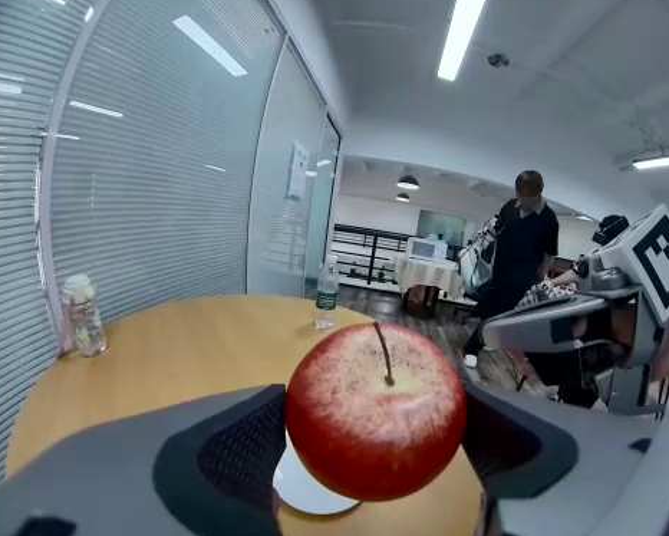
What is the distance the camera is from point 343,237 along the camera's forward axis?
4.12m

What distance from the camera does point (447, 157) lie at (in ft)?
9.51

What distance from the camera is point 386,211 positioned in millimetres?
4595

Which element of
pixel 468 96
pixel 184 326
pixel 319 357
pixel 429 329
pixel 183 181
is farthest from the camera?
pixel 468 96

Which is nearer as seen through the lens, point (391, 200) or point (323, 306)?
point (323, 306)

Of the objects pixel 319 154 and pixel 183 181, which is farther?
pixel 319 154

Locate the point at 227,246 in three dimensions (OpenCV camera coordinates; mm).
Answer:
(-617, -129, 1228)

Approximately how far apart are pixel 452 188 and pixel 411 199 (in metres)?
0.96

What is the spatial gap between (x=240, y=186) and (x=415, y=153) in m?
2.82

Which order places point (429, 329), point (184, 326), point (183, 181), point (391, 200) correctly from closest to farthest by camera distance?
point (184, 326) → point (183, 181) → point (429, 329) → point (391, 200)

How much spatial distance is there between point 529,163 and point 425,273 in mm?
2811

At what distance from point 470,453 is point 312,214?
2634 mm

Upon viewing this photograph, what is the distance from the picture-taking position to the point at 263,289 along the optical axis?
1708 mm

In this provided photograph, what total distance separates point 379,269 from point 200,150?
322.2 cm

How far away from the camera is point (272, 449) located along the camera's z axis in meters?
0.07

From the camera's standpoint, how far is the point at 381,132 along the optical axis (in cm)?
308.1

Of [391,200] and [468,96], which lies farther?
[391,200]

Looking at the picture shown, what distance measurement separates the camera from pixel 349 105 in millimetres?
2922

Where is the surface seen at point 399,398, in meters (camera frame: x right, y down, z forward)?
(0.019, 0.040, 0.057)

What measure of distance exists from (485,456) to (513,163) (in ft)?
13.72

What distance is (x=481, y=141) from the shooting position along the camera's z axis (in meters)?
2.69

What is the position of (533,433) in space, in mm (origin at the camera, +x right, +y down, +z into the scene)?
(48, 42, 31)

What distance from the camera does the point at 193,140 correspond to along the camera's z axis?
32.80 inches
